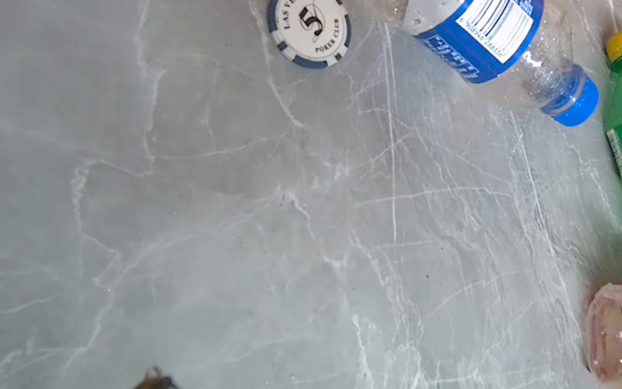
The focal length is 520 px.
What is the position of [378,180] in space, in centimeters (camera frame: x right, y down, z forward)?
(3.2, -0.6, 24.8)

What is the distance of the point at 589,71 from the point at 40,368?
0.33 metres

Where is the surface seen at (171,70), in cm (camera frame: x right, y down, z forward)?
(-5.2, -4.6, 21.6)

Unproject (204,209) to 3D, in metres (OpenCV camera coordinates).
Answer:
(-0.038, 0.004, 0.216)

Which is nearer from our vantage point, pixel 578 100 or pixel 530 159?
pixel 578 100

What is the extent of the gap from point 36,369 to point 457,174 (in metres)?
0.18

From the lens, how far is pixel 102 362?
20.0 cm

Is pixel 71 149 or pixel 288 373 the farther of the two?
pixel 288 373

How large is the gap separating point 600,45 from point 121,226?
31.6cm

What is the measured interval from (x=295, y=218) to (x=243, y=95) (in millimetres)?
52

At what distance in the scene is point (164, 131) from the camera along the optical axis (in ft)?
0.70

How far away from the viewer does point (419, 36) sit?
23.6 cm

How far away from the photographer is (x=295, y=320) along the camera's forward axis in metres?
0.23

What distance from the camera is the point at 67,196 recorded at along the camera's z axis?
0.20 m

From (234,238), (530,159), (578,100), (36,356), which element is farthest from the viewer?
(530,159)

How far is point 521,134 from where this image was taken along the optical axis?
289 mm

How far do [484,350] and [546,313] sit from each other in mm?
49

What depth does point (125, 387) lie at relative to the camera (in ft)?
0.67

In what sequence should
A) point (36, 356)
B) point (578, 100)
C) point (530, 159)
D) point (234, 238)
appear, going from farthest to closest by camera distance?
point (530, 159) > point (578, 100) > point (234, 238) > point (36, 356)

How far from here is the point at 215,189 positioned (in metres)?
0.22

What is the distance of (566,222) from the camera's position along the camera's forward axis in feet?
0.98

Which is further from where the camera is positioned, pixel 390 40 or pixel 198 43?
pixel 390 40

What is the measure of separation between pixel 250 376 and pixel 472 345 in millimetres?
108
